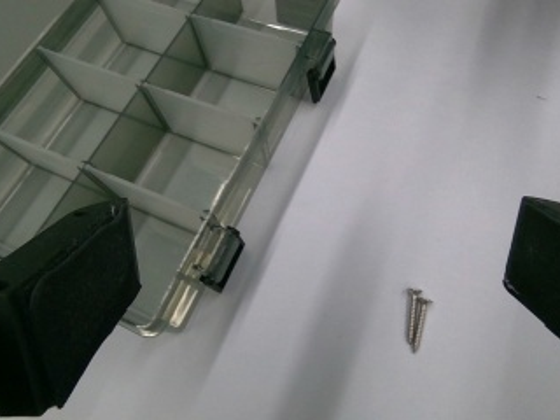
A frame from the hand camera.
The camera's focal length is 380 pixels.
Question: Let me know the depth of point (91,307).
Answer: It's 0.073 m away.

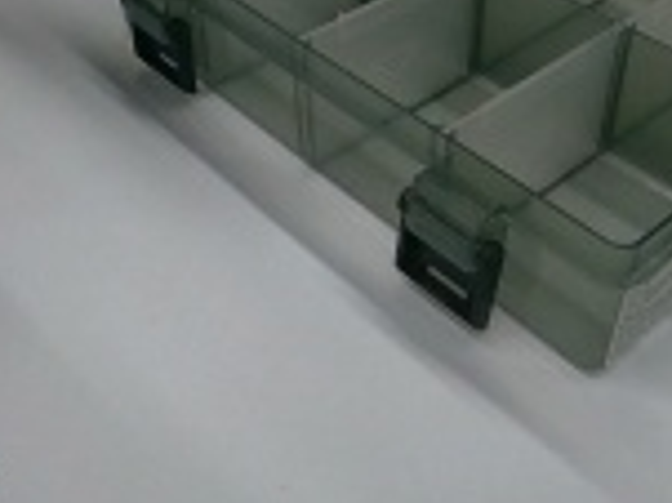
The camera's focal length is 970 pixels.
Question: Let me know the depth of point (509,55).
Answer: It's 0.273 m away.

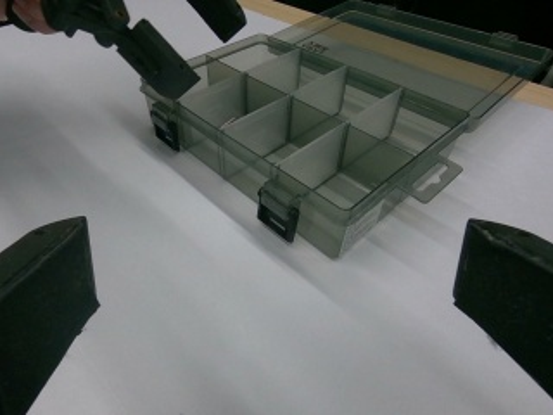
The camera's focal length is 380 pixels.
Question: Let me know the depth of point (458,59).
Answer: It's 0.391 m away.

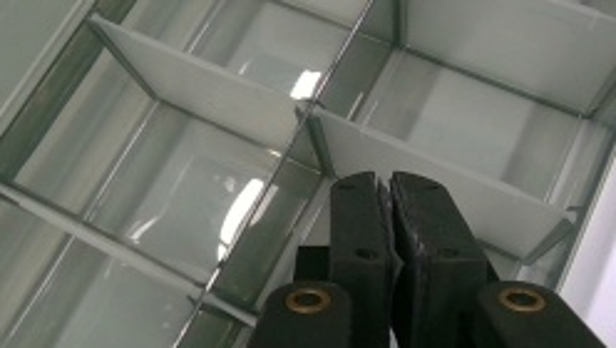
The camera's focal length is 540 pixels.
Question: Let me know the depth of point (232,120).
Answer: It's 0.163 m away.

